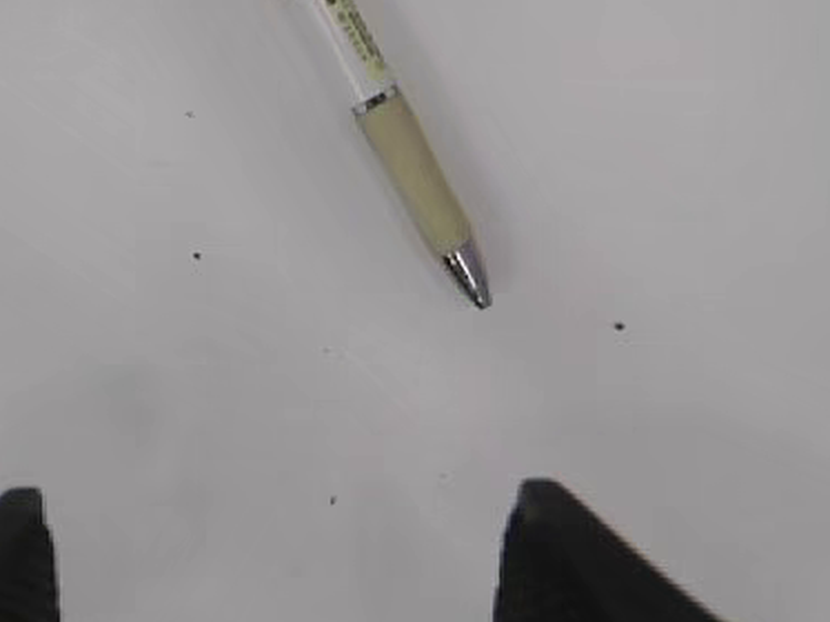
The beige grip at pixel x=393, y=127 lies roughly 13.8cm from the fingertips.
